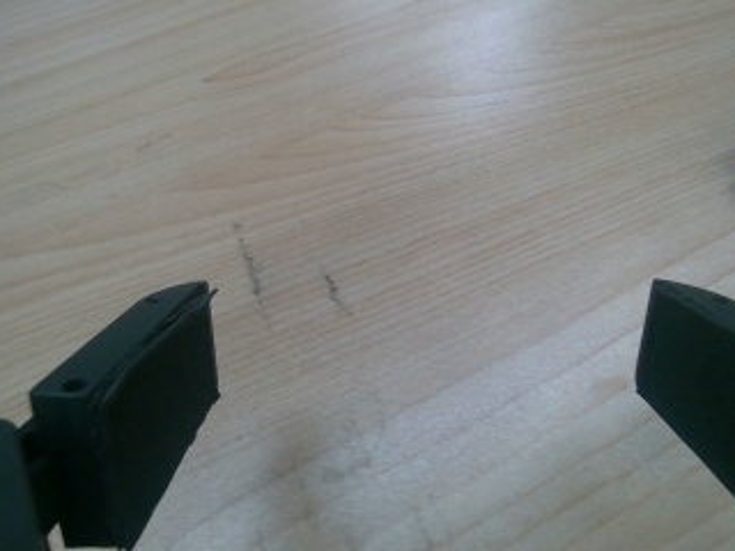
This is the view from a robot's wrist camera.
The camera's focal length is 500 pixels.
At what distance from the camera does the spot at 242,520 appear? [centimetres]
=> The camera is 11.8 centimetres from the spot at 242,520.
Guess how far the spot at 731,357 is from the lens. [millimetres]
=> It's 72 millimetres away.
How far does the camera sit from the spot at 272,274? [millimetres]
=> 154 millimetres, roughly.
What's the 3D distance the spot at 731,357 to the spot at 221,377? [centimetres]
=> The distance is about 11.5 centimetres.
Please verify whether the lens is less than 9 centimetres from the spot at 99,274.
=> No
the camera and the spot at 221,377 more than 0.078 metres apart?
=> Yes
